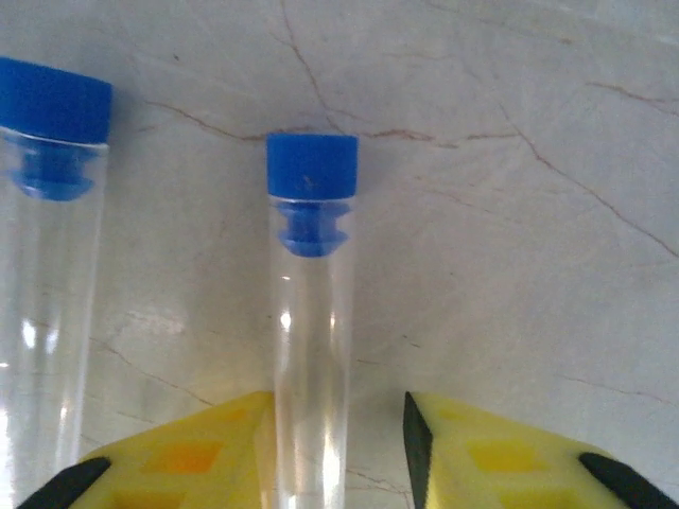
Tell me the distance from the viewpoint to pixel 196,384.
A: 713 mm
B: 359 mm
C: 181 mm
D: 91 mm
=> D
Tell me the distance from the viewpoint to pixel 144,339.
A: 130 mm
B: 88 mm
=> B
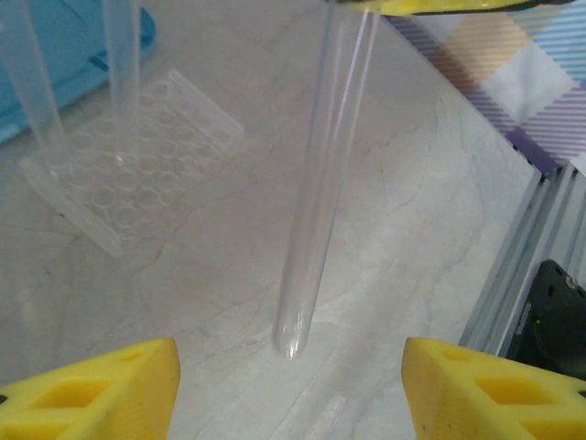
Tell me the distance from the viewpoint to pixel 265,105.
A: 637 mm
B: 194 mm
C: 1155 mm
D: 352 mm
=> D
Tell me the distance from the viewpoint to pixel 276,413.
A: 243 mm
B: 137 mm
=> A
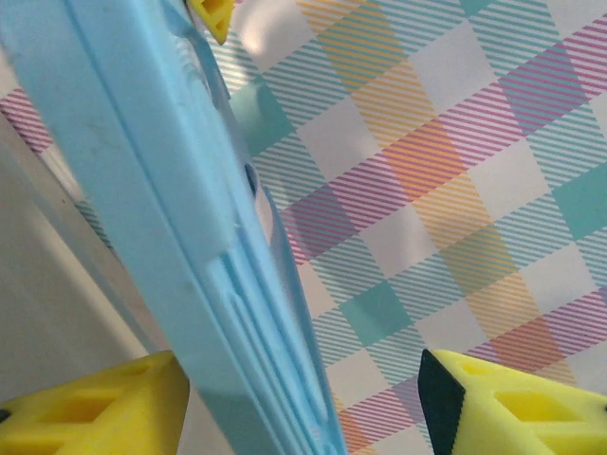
Tell me the distance from the viewpoint to pixel 574,24.
A: 898 mm
B: 470 mm
=> B
Tell me the distance from the viewpoint to pixel 18,189.
A: 468 mm
B: 260 mm
C: 1520 mm
D: 843 mm
=> B
